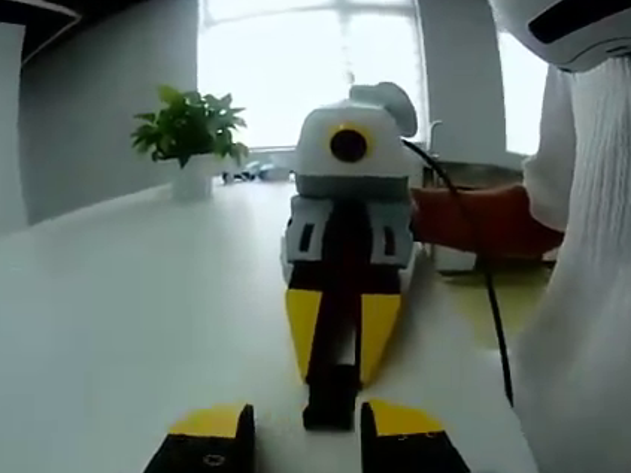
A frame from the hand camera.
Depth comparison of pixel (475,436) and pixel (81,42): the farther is pixel (81,42).
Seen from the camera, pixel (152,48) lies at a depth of 7 feet.
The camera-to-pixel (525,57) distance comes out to 6 feet.
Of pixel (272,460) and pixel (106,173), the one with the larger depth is pixel (106,173).
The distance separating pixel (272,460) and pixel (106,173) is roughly 10 feet.
